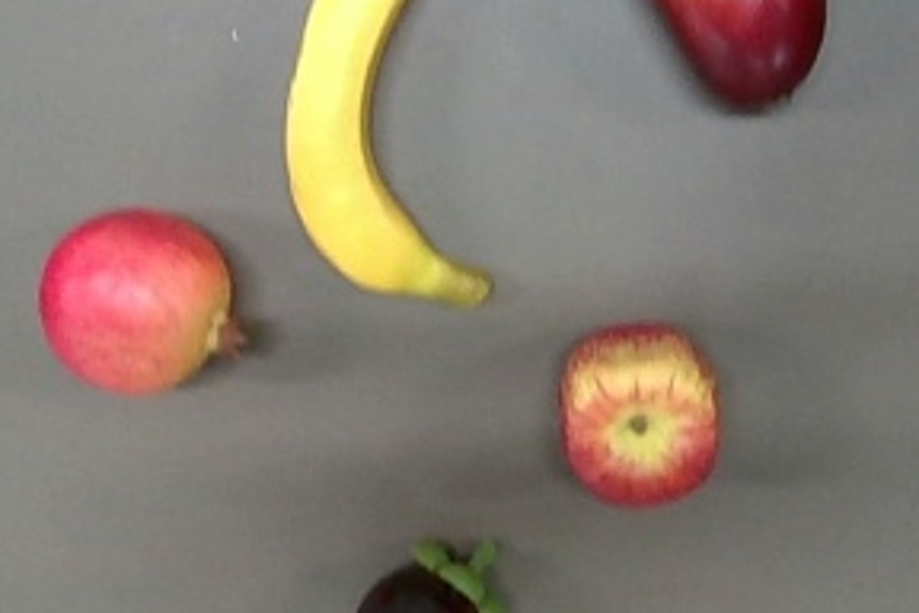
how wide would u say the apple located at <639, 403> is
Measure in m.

Around 0.060 m, I'd say.

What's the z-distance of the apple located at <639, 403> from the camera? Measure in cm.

Maybe 48.7 cm.

